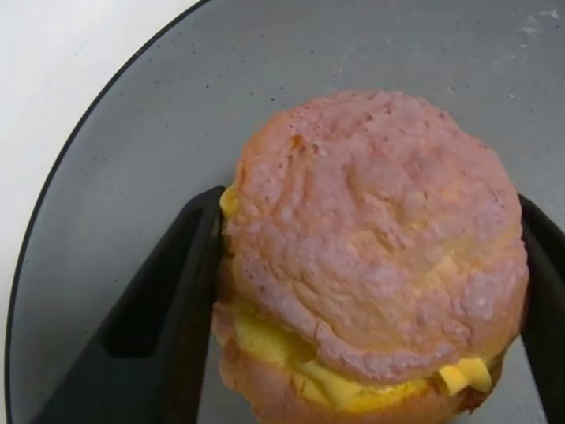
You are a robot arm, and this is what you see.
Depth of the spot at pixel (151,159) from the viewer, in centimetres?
16 centimetres.
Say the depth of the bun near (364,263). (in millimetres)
89 millimetres.
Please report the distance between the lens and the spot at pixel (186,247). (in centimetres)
11 centimetres.
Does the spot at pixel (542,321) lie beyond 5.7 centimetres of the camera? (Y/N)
Y.
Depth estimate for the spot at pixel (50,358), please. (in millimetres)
153 millimetres.
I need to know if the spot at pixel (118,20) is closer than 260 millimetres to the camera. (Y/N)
Y.
